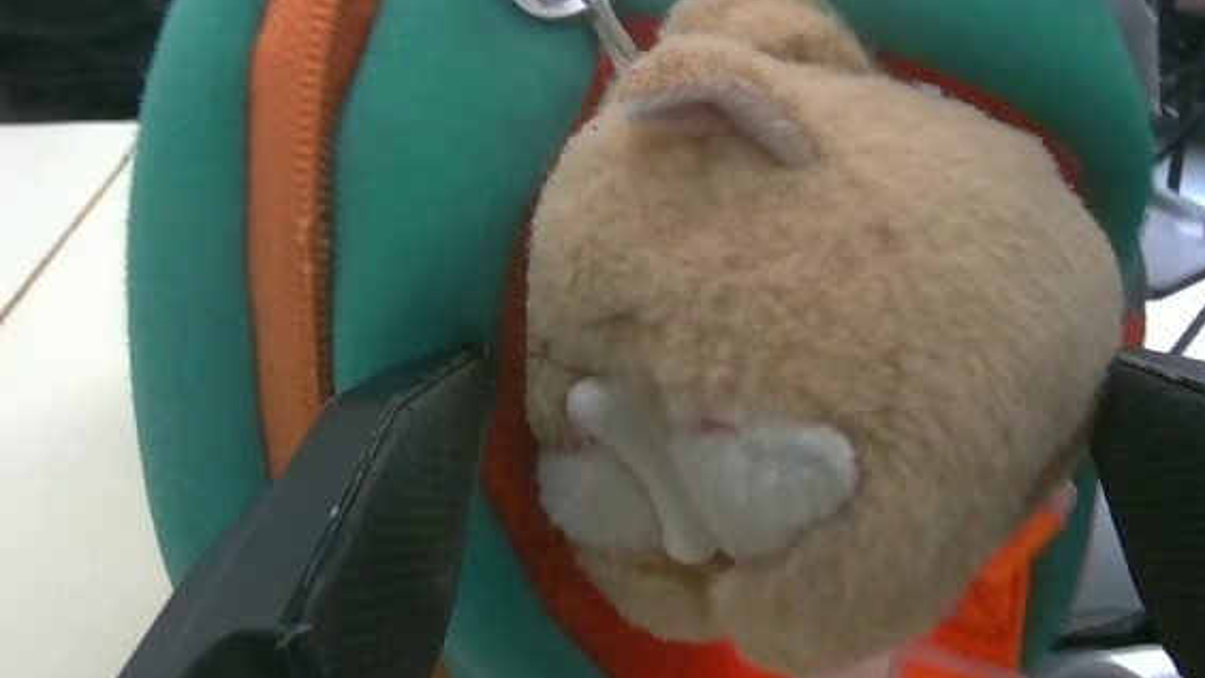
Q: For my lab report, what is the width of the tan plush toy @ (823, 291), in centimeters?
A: 6.2 cm.
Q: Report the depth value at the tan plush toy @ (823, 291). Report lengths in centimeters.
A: 7.9 cm.
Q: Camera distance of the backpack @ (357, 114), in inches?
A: 3.7 in.
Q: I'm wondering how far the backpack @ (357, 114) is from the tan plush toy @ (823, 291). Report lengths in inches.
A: 2.2 in.
